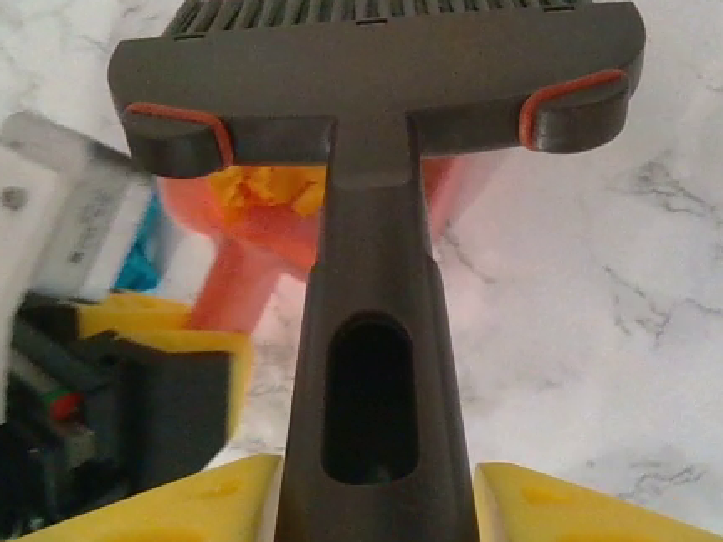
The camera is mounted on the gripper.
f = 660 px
### From the camera, how far is the spot at pixel <432, 457> (millimetres)? Roughly is fine. Write numbers in words.
Eighty-one millimetres.

### Can you tell how far the brush at <379, 82> is from the camera (millimetres)? Roughly is fine. Write numbers in words.
One hundred fifty millimetres.

### How far away from the viewer does the spot at pixel <698, 24> sit (millimetres)? Roughly is fine. Write numbers in words.
Two hundred fifteen millimetres.

### Is the spot at pixel <76, 484> less than 140 millimetres from the camera?
No.

### distance the spot at pixel <213, 99> and the brush at <379, 82>
Use millimetres. Roughly is fine. Write numbers in words.
Thirty-nine millimetres.

### How much distance separates the camera from the spot at pixel <251, 24> (millimetres)? Roughly is fine. Write numbers in words.
One hundred eighty-one millimetres.

### Which is at a greater distance from the camera, the spot at pixel <148, 340> or the spot at pixel <442, 439>?
The spot at pixel <148, 340>.

### The spot at pixel <251, 24> and the spot at pixel <148, 340>: distance (millimetres)? Roughly is fine. Write numbers in words.
One hundred five millimetres.

